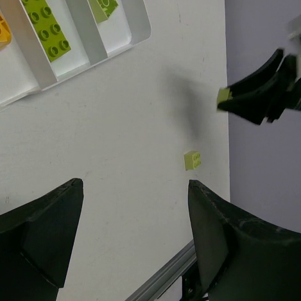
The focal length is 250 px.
1. Hey, is the hand aimed at the tray located at 135,35 to within about 2.4 cm? Answer yes or no.
no
2. 17 cm forward along the gripper axis — would that still leave it short of the tray located at 135,35? Answer yes or no.
yes
